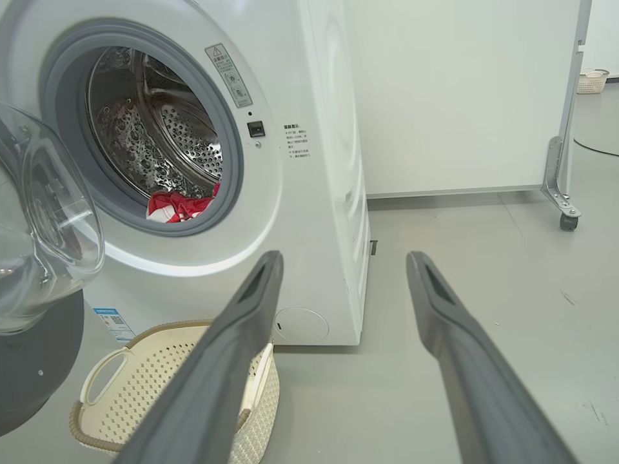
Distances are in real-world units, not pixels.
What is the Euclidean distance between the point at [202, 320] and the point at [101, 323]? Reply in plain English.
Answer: About 46.9 centimeters, straight-line.
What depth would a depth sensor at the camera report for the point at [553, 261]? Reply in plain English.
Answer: Its depth is about 74.8 centimeters.
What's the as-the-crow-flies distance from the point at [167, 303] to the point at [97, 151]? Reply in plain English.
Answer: Approximately 30.3 centimeters.
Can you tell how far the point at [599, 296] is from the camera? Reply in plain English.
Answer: 61.8 centimeters or so.
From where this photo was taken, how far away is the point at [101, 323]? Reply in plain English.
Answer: Maybe 87.6 centimeters.
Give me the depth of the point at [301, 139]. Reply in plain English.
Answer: 42.3 centimeters or so.
